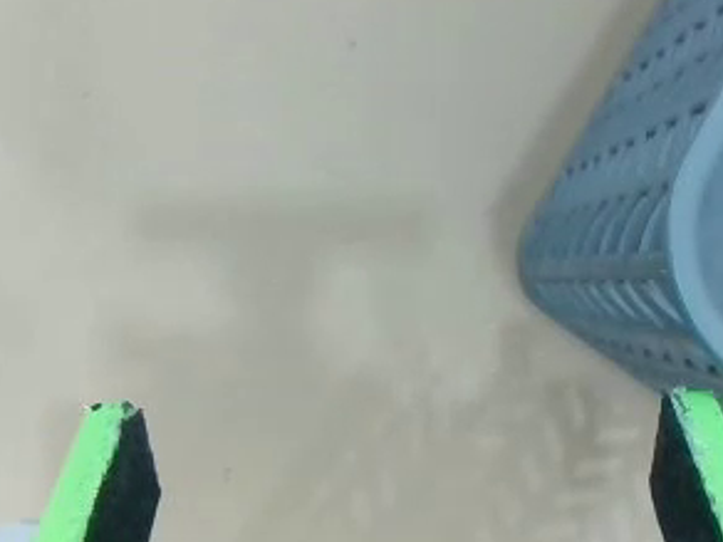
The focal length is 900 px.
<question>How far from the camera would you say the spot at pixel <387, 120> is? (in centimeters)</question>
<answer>25.0 cm</answer>
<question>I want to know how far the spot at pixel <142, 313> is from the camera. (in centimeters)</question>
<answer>24.3 cm</answer>
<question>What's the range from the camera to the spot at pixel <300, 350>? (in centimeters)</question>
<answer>24.7 cm</answer>
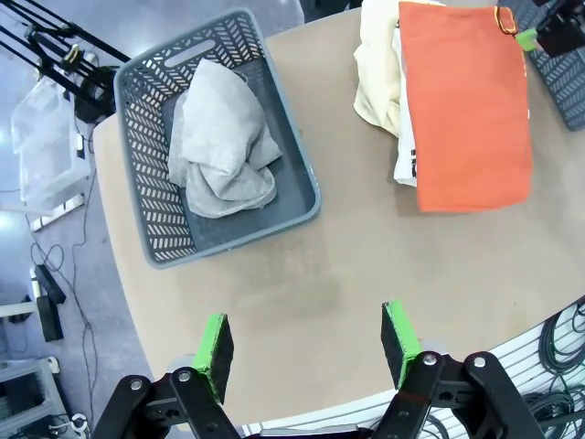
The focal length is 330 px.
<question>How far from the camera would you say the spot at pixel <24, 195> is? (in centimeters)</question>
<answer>152.0 cm</answer>
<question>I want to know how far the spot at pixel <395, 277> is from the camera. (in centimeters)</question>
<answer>44.5 cm</answer>
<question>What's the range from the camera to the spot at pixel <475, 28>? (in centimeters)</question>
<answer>33.6 cm</answer>
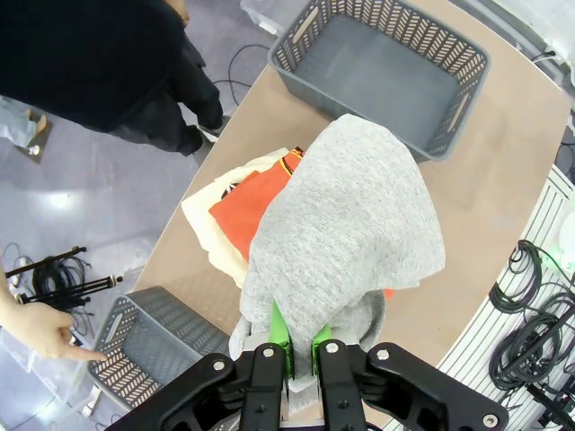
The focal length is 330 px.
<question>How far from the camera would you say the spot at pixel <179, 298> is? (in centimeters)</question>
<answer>60.4 cm</answer>
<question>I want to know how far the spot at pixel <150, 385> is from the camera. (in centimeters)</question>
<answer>58.3 cm</answer>
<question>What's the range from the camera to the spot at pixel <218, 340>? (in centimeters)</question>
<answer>55.4 cm</answer>
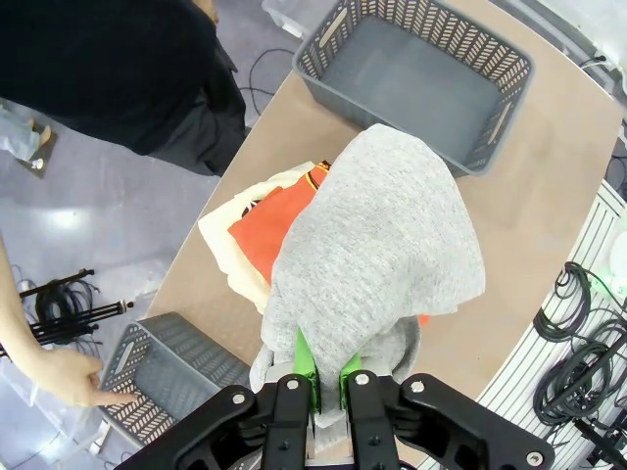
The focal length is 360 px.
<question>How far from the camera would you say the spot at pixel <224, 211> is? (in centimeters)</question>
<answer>51.6 cm</answer>
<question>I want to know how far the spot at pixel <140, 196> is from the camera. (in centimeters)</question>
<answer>155.3 cm</answer>
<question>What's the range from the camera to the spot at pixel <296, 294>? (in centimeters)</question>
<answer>12.9 cm</answer>
